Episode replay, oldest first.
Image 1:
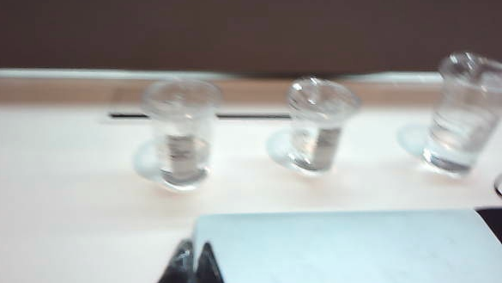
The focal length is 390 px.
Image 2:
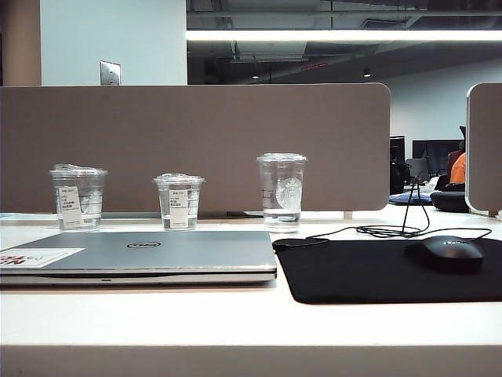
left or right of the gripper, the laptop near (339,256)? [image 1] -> Right
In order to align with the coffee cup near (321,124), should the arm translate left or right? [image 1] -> Right
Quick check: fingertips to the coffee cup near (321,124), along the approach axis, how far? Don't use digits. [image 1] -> Thirteen inches
